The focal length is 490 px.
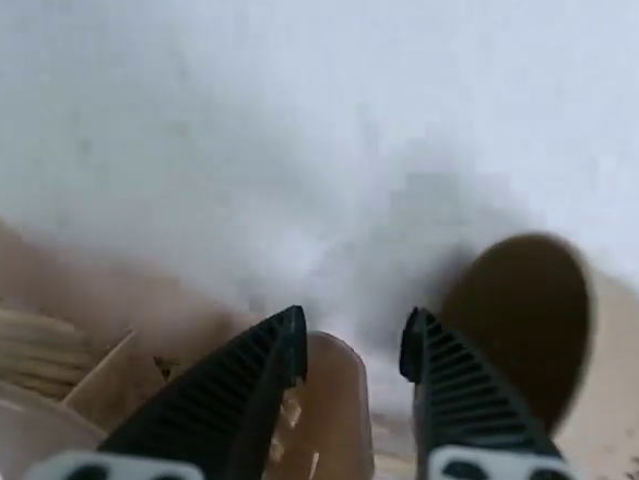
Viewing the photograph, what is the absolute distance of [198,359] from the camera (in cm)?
18.1

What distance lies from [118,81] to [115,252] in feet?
0.19

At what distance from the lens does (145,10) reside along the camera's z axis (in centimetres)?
15.5

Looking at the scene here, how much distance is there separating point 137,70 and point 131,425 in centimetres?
11.6

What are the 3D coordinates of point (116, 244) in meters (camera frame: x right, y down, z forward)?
(-0.070, 0.002, 0.172)

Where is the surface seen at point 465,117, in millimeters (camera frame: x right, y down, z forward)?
(47, -39, 157)

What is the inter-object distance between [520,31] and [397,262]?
0.08 metres

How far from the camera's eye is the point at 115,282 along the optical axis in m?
0.17

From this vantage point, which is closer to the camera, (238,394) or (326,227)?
(238,394)

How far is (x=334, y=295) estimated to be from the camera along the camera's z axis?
0.569 ft

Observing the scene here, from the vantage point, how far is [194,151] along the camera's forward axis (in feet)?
0.54

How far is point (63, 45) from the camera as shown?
0.16 meters

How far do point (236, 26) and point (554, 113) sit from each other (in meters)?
0.10

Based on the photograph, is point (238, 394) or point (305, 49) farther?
point (305, 49)

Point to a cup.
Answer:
[527,309]

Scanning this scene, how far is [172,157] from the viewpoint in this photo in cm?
16.5

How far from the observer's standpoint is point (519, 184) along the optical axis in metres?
0.16
